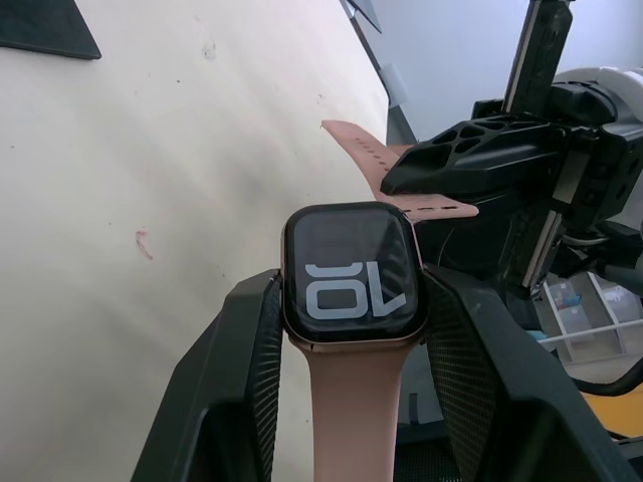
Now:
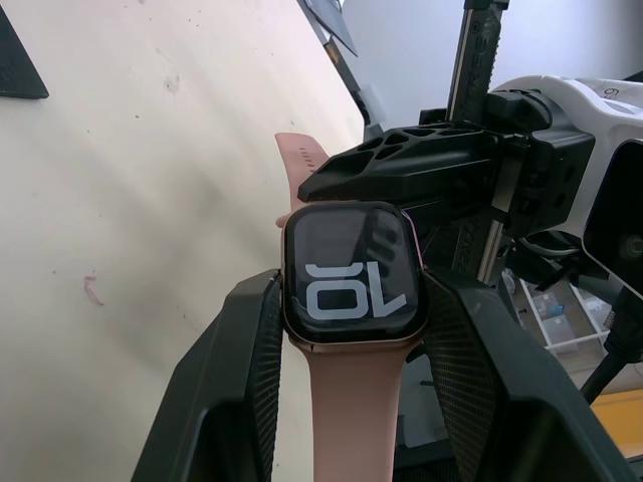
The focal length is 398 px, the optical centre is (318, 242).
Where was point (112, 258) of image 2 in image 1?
[159, 216]
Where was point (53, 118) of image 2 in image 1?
[105, 79]
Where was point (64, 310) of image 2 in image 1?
[119, 261]
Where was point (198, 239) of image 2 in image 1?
[235, 204]
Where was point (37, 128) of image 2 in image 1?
[91, 87]
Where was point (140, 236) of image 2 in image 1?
[183, 197]
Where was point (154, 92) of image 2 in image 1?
[193, 59]
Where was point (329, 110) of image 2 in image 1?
[355, 86]
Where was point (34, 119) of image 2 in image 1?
[88, 79]
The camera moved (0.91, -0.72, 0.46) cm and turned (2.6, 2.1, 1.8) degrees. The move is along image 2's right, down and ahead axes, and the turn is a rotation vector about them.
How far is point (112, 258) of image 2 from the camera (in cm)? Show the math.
In image 1: (159, 216)
Lens distortion: small
Without the rotation = (159, 216) rotated by (-2.6, -2.1, -1.8) degrees = (142, 239)
Shift in x = 142 - 112 = 30 px
Pixels from centre = 142 - 318 = -176 px
Depth = (focal length * move right - pixels from centre * move ahead) / shift = (398 * 0.91 - (-176) * 0.46) / 30 = (362.18 - (-80.96)) / 30 = 443.14 / 30 = 14.8 cm
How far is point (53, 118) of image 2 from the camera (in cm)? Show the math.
In image 1: (105, 79)
Lens distortion: small
Without the rotation = (105, 79) rotated by (-2.6, -2.1, -1.8) degrees = (85, 104)
Shift in x = 85 - 53 = 32 px
Pixels from centre = 85 - 318 = -233 px
Depth = (focal length * move right - pixels from centre * move ahead) / shift = (398 * 0.91 - (-233) * 0.46) / 32 = (362.18 - (-107.18)) / 32 = 469.36 / 32 = 14.7 cm
